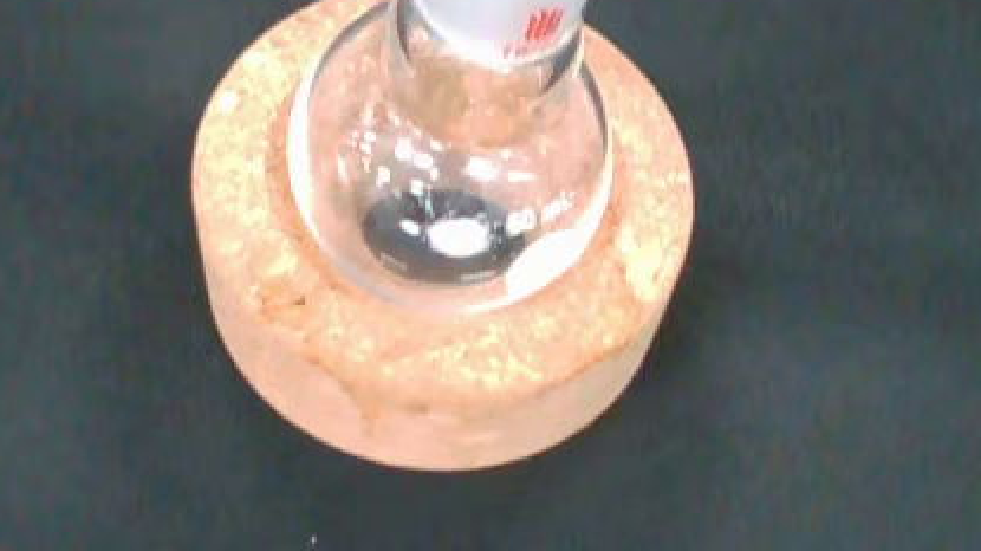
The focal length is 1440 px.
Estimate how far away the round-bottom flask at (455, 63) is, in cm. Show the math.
True size ≈ 3.9 cm
Endpoints: (328, 53), (589, 75)
Size in the image = √((589 − 328)² + (75 − 53)²) = 262 px
Distance from the camera = focal length × true size ÷ size in the image = 1440 × 3.9 ÷ 262 = 21.4 cm
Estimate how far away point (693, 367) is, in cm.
24.9
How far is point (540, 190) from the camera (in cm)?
21.4
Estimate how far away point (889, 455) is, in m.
0.247
